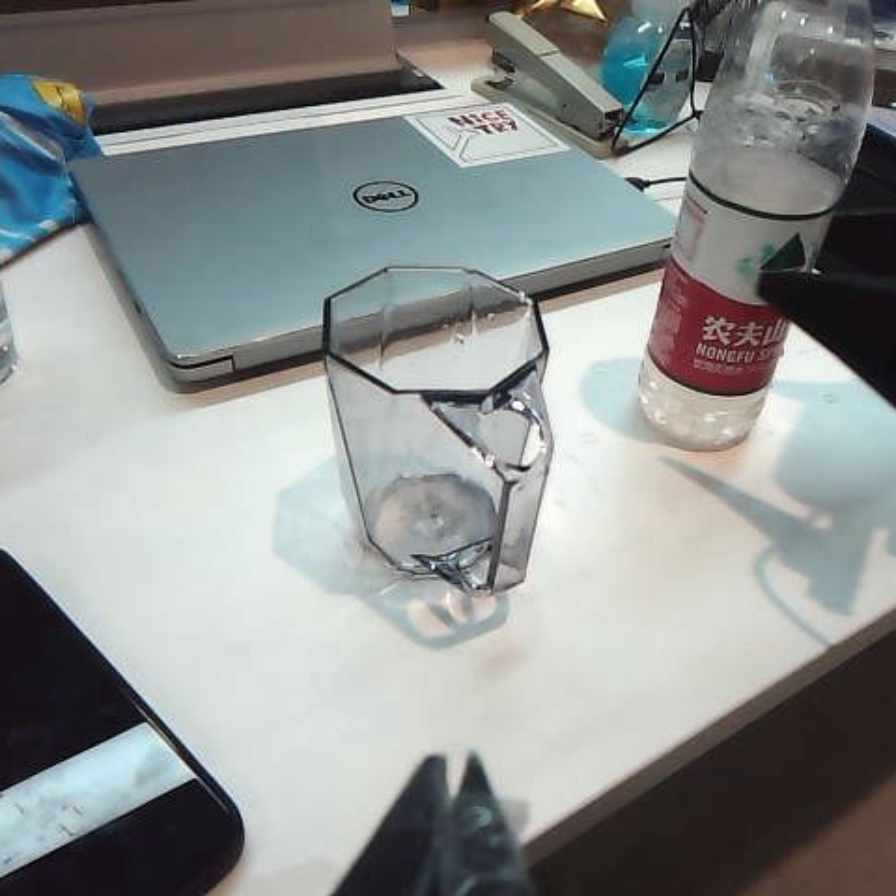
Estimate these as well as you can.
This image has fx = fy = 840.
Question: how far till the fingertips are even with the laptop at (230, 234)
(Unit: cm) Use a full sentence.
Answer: In the gripper's forward direction, the gap from the tips to the laptop at (230, 234) measures 40.9 centimetres.

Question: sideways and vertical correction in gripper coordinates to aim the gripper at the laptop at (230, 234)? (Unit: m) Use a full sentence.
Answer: The gripper should go 0.165 metres to the left and 0.046 metres down.

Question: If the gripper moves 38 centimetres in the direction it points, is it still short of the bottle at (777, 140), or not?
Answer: No.

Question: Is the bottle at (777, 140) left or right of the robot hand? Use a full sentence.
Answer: With the gripper as reference, the bottle at (777, 140) sits to the right.

